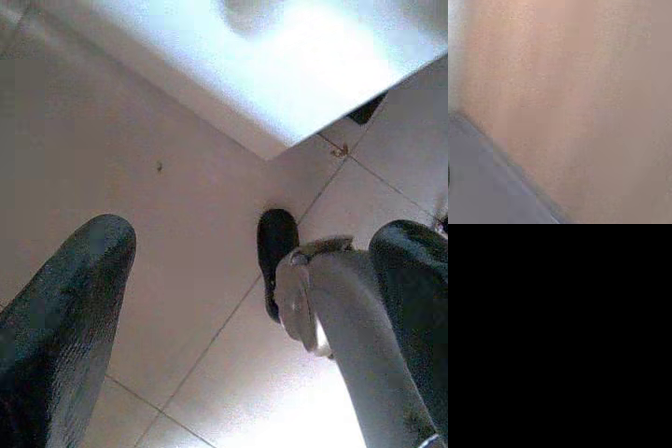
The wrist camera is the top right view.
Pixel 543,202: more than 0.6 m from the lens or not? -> yes
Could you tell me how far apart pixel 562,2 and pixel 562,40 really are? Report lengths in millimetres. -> 85
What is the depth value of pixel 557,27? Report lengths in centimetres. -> 88.6
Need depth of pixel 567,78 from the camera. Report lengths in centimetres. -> 89.8
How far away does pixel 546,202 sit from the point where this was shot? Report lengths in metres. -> 1.038
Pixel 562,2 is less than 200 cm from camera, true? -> yes
